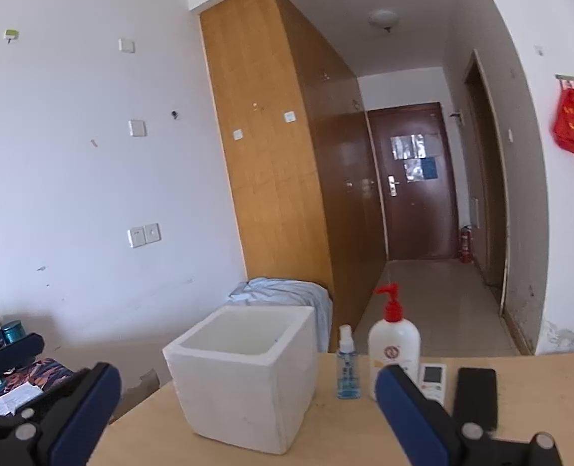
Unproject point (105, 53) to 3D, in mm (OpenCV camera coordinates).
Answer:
(-826, -921, 1123)

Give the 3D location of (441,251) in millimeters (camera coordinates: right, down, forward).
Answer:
(2079, 176, 3765)

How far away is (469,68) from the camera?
1.990 metres

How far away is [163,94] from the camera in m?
1.472

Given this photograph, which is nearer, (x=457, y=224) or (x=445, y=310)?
(x=445, y=310)

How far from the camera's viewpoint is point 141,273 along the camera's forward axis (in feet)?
4.139

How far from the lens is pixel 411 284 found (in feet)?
10.001

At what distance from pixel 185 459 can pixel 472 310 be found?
2.548 meters

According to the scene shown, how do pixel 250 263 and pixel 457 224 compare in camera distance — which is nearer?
pixel 250 263

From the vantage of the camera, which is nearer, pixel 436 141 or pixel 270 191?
pixel 270 191

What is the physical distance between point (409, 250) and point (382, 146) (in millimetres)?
1407

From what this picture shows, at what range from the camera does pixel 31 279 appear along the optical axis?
0.792 m

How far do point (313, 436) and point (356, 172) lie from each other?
8.516ft

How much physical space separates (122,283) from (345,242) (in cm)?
148.8

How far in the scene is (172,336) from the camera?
1375mm

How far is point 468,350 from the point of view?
5.457ft

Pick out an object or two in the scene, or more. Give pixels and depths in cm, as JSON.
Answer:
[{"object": "cluttered side table", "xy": [44, 374], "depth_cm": 59.0}]

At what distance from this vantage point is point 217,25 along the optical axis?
1744 mm
